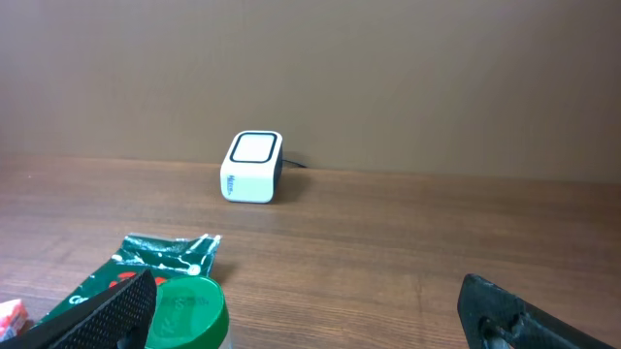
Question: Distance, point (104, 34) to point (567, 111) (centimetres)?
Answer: 85.6 cm.

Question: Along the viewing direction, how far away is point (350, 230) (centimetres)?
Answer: 45.2 cm.

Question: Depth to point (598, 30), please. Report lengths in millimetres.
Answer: 474 mm.

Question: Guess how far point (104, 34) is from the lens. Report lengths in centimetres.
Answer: 60.8 cm.

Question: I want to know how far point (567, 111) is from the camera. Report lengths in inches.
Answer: 20.8 in.

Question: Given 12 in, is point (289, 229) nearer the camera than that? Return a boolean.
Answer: False

